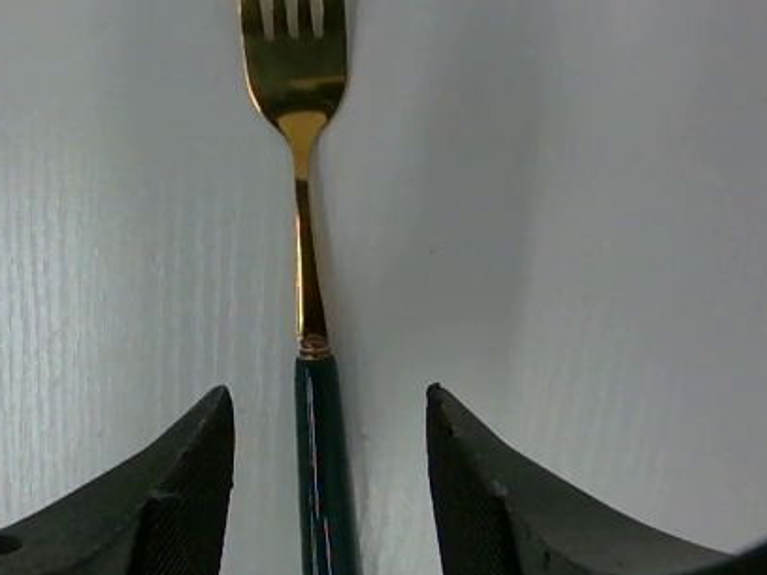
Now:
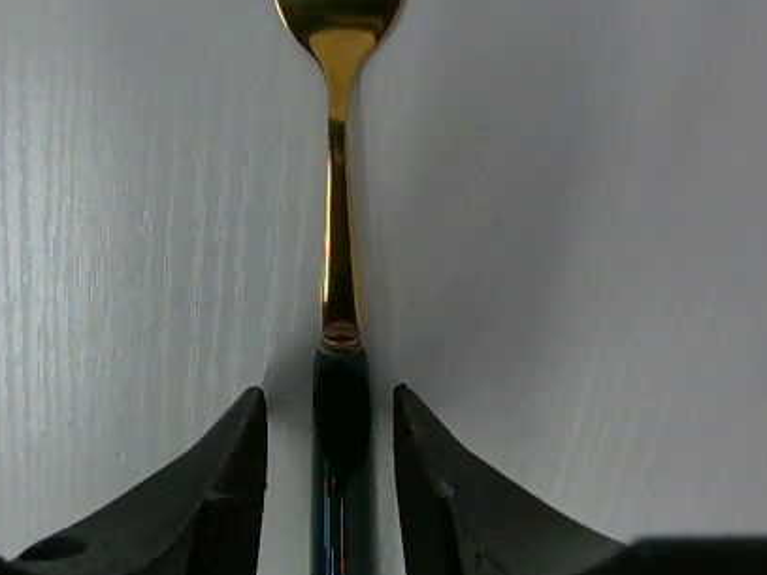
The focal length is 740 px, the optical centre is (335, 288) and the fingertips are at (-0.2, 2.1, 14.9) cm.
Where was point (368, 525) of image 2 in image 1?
[346, 509]
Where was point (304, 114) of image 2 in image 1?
[276, 176]
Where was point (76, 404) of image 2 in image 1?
[104, 417]
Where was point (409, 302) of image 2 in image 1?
[369, 317]
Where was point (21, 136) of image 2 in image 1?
[60, 203]
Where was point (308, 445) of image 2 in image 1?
[294, 445]
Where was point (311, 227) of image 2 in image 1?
[287, 261]
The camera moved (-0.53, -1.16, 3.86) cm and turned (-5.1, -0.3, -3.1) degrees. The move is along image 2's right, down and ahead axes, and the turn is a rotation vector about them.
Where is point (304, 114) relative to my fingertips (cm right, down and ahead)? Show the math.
In image 1: (276, 176)
Lens distortion: small, but the parallax is too slight for a reliable depth
Estimated depth ≈ 13.4 cm
Right of the camera = (x − centre x) × depth / focal length = (304 − 335) × 13.4 / 740 = -0.6 cm
Down from the camera = (y − centre y) × depth / focal length = (114 − 288) × 13.4 / 740 = -3.2 cm
From the fingertips = (right, down, depth) − fingertips = (-0.6, -3.2, 13.4) − (-0.2, 2.1, 14.9) = (-0.4, -5.3, -1.5) cm
Between the fingers? no
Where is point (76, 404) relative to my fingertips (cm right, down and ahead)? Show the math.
In image 1: (104, 417)
Lens distortion: small
Without the rotation = (104, 417) rotated by (5.1, 0.3, 3.1) degrees = (106, 338)
Parallax in y = 338 − 404 = -66 px
Pixels from centre = 338 − 288 = 50 px
Depth = (focal length × move down − pixels from centre × move ahead) / parallax = (740 × (-1.16) − 50 × 3.86) / (-66) = (-858.4 − 193) / (-66) = -1051.4 / (-66) = 15.9 cm
Right of the camera = (x − centre x) × depth / focal length = (76 − 335) × 15.9 / 740 = -5.6 cm
Down from the camera = (y − centre y) × depth / focal length = (404 − 288) × 15.9 / 740 = 2.5 cm
From the fingertips = (right, down, depth) − fingertips = (-5.6, 2.5, 15.9) − (-0.2, 2.1, 14.9) = (-5.4, 0.4, 1.0) cm
Between the fingers? no
